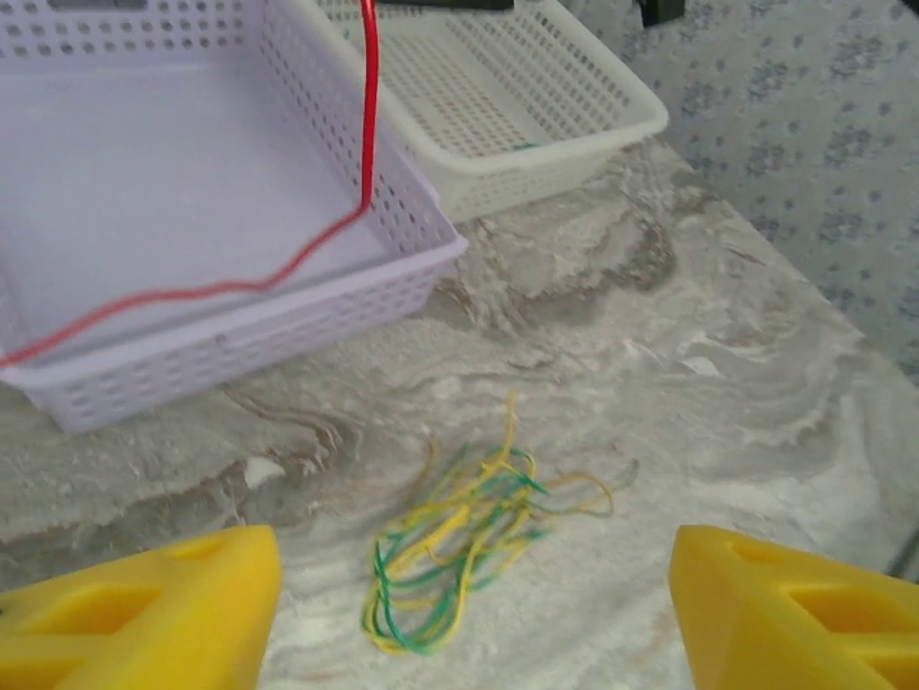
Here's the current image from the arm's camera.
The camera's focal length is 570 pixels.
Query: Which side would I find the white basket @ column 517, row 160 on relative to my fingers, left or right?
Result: right
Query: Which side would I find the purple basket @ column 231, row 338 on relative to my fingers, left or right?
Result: left
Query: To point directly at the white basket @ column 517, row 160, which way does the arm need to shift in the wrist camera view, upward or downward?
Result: up
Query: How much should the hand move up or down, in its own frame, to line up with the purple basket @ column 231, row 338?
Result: 5.4 cm down
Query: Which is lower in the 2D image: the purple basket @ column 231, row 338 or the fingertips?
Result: the fingertips
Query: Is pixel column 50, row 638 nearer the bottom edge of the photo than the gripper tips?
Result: yes
